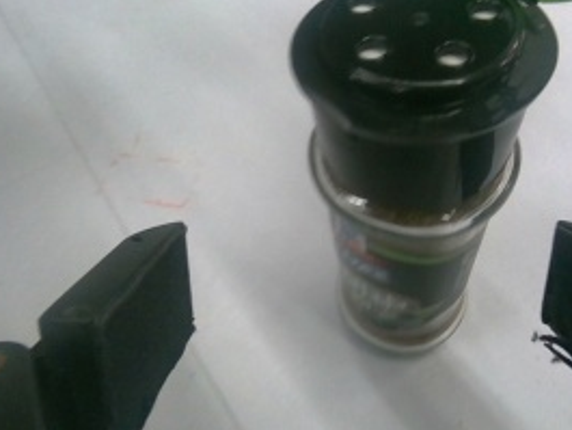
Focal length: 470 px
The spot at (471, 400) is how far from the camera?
13.5 cm.
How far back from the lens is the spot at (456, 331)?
14.7 cm.
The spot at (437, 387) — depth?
13.9 cm.
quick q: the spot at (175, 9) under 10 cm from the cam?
No.
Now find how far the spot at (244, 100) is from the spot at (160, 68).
5.5 cm.
